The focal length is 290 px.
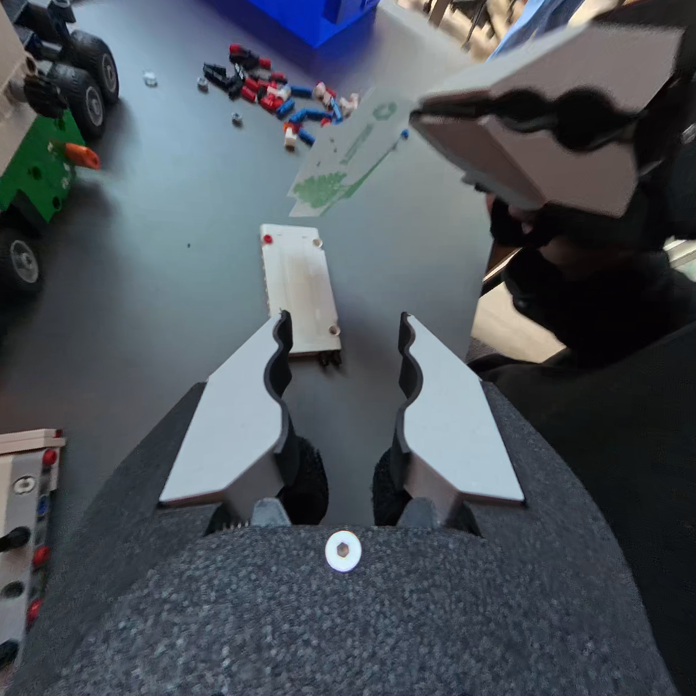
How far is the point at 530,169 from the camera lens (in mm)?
115

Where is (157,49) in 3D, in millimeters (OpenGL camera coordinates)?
(-144, 226, -221)

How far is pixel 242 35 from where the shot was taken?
262 millimetres

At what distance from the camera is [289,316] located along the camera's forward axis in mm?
136

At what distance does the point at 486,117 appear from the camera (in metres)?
0.105

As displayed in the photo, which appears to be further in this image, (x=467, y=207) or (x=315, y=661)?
(x=467, y=207)

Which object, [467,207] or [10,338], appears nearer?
[10,338]

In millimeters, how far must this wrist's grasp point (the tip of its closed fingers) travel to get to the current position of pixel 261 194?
123

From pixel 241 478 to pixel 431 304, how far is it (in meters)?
0.190

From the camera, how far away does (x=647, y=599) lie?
130 millimetres

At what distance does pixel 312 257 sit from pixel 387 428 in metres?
0.118

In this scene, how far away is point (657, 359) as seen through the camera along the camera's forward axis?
199mm

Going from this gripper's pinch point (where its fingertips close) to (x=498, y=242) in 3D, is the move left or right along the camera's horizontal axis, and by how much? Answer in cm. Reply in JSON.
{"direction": "right", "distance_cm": 8.9}

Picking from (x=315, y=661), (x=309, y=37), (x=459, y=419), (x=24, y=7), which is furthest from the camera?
(x=309, y=37)

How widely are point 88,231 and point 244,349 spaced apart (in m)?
0.129

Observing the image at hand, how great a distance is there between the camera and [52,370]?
129mm

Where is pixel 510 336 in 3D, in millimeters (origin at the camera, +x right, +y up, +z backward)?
(758, 55, -1365)

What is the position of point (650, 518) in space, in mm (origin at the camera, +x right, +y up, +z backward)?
(149, -84, -144)

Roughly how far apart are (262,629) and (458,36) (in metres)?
3.632

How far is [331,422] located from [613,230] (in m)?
0.163

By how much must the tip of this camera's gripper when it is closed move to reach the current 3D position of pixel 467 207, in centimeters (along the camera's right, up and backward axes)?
(11.7, 12.3, -13.2)

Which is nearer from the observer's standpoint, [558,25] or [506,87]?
[506,87]

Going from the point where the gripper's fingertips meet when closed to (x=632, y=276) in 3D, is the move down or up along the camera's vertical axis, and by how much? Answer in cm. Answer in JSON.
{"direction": "up", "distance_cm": 3.9}

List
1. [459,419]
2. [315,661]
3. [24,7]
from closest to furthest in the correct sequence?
1. [315,661]
2. [459,419]
3. [24,7]

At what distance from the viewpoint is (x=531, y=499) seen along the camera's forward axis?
0.061 meters

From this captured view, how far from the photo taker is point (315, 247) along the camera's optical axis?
0.196 metres

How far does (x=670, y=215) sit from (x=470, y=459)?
155 millimetres
